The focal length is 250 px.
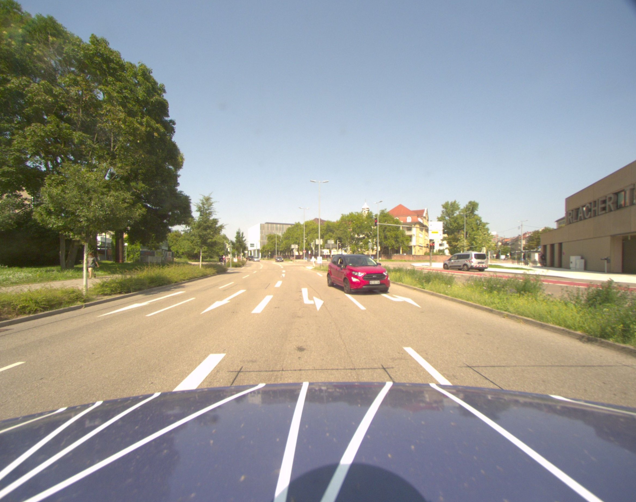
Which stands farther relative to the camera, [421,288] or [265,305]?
[421,288]

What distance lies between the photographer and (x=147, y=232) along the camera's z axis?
22.2 meters

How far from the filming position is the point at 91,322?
6.49 meters

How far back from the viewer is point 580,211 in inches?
969

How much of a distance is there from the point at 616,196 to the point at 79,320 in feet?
106

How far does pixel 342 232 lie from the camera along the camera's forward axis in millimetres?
80710

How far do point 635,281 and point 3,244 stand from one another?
47.9 meters

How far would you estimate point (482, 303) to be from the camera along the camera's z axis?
719 cm

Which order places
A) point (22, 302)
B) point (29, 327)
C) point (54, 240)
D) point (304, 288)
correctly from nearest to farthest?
point (29, 327)
point (22, 302)
point (304, 288)
point (54, 240)

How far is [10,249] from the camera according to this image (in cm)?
2054

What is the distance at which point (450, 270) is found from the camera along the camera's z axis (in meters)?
26.0

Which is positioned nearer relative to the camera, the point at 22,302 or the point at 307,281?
the point at 22,302

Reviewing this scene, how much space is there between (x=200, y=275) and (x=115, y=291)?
7468 millimetres

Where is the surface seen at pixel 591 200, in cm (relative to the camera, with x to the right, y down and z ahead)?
(2345, -427, 2261)

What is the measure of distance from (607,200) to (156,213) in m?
37.3

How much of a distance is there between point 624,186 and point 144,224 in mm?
36946

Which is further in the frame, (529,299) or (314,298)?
(314,298)

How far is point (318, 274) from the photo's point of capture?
68.9 ft

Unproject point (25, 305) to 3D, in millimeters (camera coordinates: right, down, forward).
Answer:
(-8293, 1542, 6512)

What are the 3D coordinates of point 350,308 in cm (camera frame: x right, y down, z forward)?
(99, 183, 783)

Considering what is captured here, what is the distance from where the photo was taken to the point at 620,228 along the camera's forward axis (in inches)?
733

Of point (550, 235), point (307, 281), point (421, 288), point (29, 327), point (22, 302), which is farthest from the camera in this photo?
point (550, 235)

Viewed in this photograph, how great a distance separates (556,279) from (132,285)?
2510 centimetres
